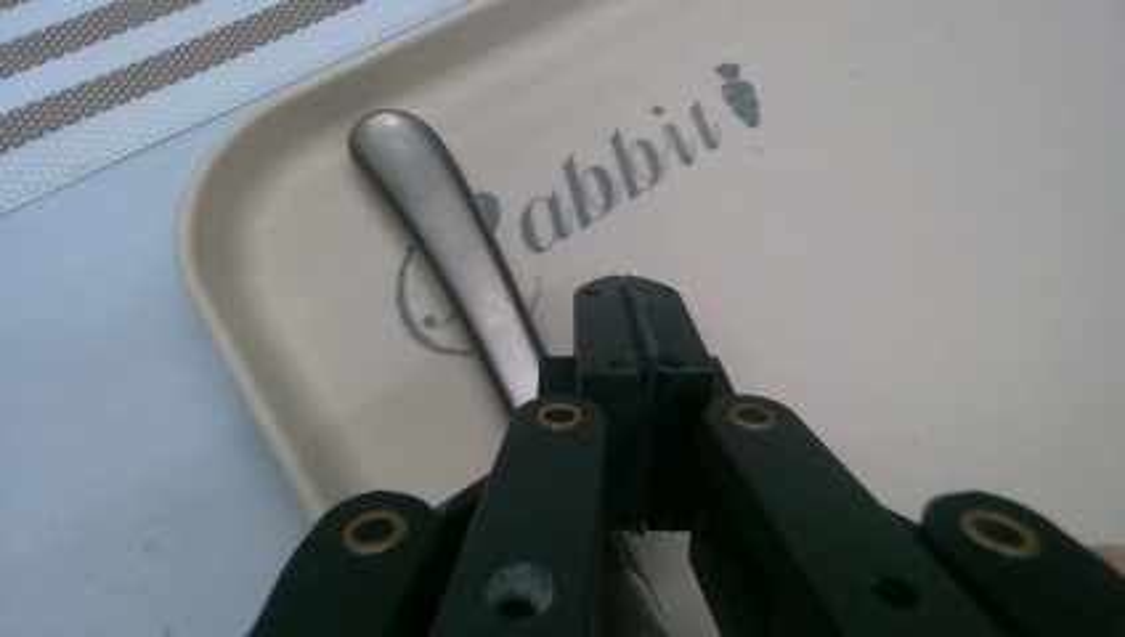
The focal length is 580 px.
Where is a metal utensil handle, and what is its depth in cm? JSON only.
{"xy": [399, 152], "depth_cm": 12.4}
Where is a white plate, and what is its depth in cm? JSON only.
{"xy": [879, 232], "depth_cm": 12.9}
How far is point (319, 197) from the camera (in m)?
0.123
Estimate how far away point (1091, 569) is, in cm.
5.1
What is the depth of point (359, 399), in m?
0.106
